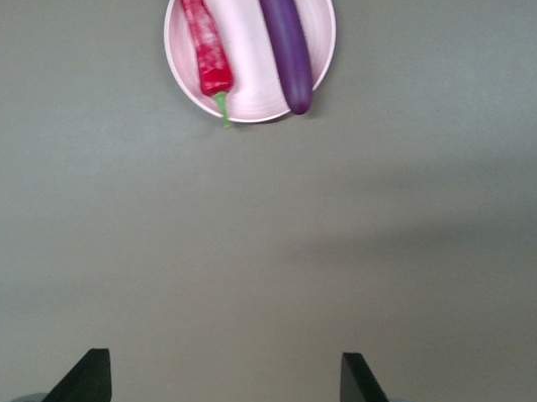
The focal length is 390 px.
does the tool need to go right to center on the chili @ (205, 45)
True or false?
False

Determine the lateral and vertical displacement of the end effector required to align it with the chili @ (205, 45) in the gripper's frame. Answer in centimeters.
Left 4.2 centimeters, up 24.4 centimeters

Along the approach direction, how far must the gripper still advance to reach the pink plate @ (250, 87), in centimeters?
33.6 centimeters

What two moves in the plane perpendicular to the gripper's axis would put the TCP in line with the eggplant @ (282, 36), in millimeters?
Right 44 millimeters, up 246 millimeters

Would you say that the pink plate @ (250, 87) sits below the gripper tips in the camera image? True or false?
False

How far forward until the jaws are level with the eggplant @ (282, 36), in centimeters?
28.2 centimeters

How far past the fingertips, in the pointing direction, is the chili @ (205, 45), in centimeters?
30.4 centimeters

